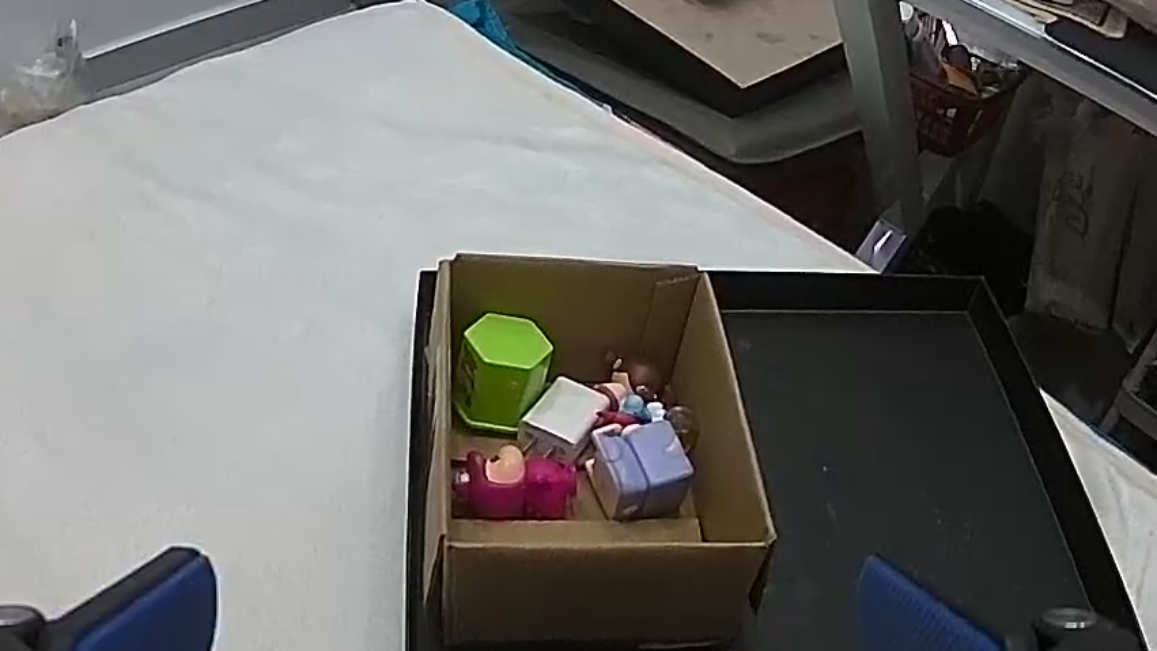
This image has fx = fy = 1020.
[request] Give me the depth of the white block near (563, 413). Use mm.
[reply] 594 mm
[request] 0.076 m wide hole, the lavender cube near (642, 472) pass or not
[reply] yes
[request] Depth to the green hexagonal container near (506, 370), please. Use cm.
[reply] 57.5 cm
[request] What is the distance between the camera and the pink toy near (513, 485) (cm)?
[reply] 54.6 cm
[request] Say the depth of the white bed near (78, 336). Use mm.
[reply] 663 mm
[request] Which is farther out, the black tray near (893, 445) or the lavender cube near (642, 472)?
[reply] the black tray
